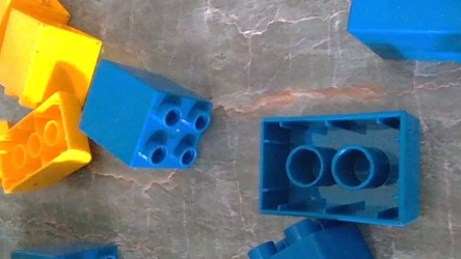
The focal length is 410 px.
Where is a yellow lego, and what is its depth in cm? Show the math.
Pixel: (44, 148)
Edges: (33, 110), (49, 183)
Span in pixels = √((49 − 33)² + (183 − 110)²) = 75 px
Real span ≈ 3.9 cm
Distance from the camera = focal length × real span / span in pixels = 410 × 3.9 / 75 = 21.3 cm
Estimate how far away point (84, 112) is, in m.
0.169
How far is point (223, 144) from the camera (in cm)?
17.2
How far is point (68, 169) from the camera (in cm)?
21.0
